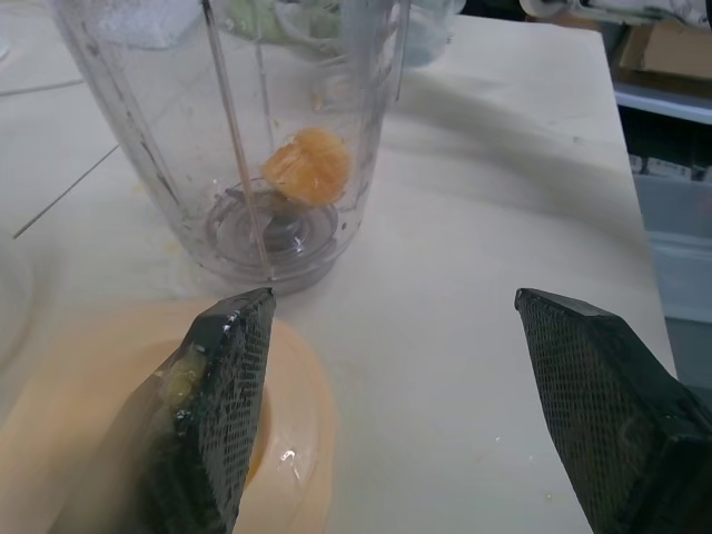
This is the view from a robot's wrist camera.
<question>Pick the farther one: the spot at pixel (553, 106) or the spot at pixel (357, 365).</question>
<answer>the spot at pixel (553, 106)</answer>
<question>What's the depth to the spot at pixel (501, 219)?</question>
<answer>28.7 cm</answer>
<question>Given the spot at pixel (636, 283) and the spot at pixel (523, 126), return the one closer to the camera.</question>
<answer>the spot at pixel (636, 283)</answer>
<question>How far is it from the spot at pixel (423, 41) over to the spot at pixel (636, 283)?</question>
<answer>32.9 cm</answer>
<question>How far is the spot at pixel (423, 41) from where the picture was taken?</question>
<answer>45.4 cm</answer>
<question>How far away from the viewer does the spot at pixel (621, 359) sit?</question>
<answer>6.6 cm</answer>
